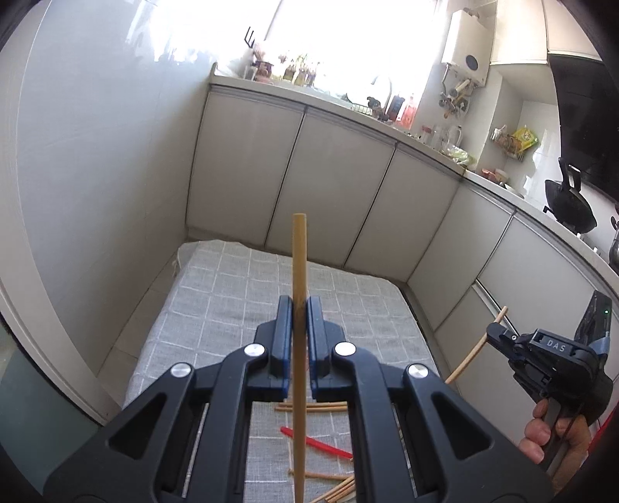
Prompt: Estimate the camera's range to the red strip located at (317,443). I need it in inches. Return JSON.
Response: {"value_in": 9.7}

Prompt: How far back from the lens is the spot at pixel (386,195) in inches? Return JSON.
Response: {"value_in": 37.8}

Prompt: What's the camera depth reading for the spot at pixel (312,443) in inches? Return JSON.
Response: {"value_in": 9.6}

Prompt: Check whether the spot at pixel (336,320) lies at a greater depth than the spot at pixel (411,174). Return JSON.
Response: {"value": false}

